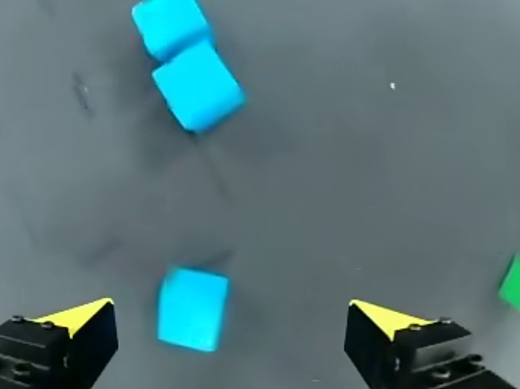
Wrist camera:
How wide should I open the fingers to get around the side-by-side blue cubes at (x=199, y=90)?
To fit around the side-by-side blue cubes at (x=199, y=90), the fingers should spread 31 mm.
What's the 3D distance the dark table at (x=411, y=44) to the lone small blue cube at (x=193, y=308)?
The straight-line distance between the dark table at (x=411, y=44) and the lone small blue cube at (x=193, y=308) is 187 mm.
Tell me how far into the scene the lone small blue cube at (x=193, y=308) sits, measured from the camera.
Seen from the camera, the lone small blue cube at (x=193, y=308) lies at a depth of 149 mm.
